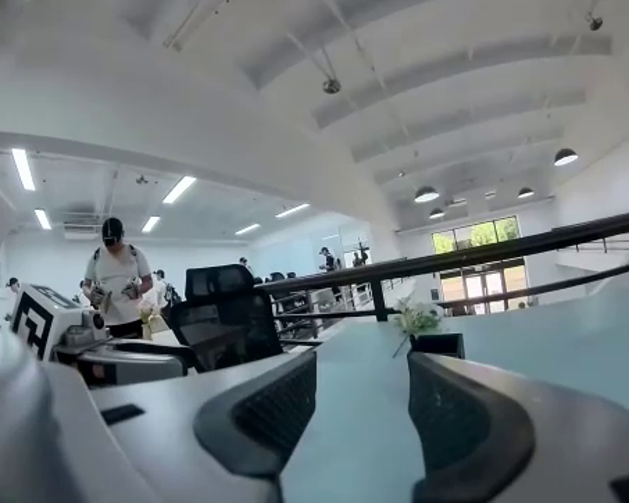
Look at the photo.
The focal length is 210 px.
Operator: How much distance separates the camera from the holder at (438, 345) (m)? Just the number.
Robot: 0.3
Operator: Estimate how far from the lens the spot at (315, 164) is. Report lengths in m. Just the number.
Robot: 3.6
Operator: In this picture, how far from the camera is the spot at (172, 257) (m)? Just the number.
Robot: 5.1
Operator: What's the camera's distance to the spot at (522, 184) (m)? Just the number.
Robot: 3.9
Operator: How far does the spot at (476, 110) sit from the holder at (438, 345) (m)? Just the number.
Robot: 5.0
Operator: What's the camera depth reading for the spot at (425, 91) (m)? Just the number.
Robot: 2.7
Operator: Judging from the image, how far is the spot at (315, 164) from the spot at (196, 323) (m)? Just the number.
Robot: 3.3
Operator: In terms of depth, which comes first from the camera: the spot at (196, 323) or the spot at (476, 110)?
Robot: spot at (196, 323)
